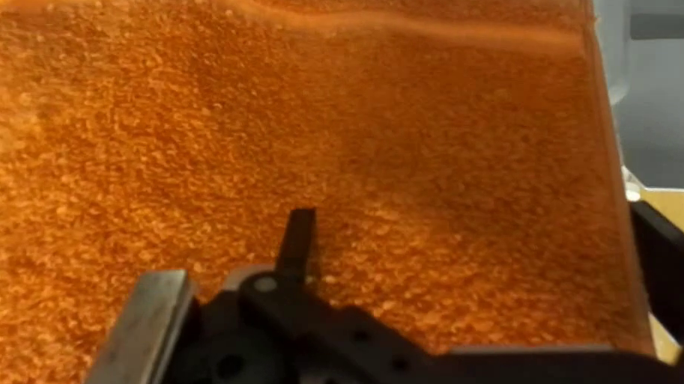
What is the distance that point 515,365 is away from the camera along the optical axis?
92mm

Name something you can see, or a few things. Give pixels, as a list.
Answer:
- towel [425,123]

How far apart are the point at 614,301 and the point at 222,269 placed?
0.099 metres

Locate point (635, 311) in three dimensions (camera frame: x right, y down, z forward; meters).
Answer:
(0.071, 0.029, 0.130)

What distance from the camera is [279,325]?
10.5 centimetres

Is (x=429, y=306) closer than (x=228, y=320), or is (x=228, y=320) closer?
(x=228, y=320)

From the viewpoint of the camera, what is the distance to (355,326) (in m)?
0.098

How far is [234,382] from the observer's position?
9.8 cm

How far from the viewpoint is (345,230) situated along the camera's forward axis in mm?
146

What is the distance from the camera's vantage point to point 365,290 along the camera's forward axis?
0.136 m

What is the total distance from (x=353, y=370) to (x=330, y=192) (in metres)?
0.071

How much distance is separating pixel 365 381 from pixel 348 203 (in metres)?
0.069

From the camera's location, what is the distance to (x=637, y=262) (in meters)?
0.137

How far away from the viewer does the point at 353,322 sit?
100mm

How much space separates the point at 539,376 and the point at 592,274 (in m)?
0.055

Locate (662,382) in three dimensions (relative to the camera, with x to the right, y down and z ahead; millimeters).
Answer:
(53, 31, 89)
